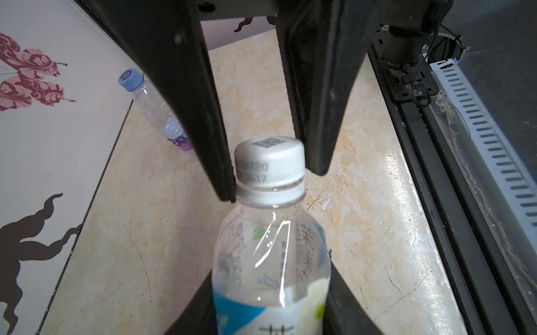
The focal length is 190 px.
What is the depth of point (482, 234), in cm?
24.0
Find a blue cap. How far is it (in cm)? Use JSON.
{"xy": [131, 79], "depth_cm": 28.1}
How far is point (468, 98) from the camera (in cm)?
31.3
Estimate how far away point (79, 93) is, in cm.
52.2
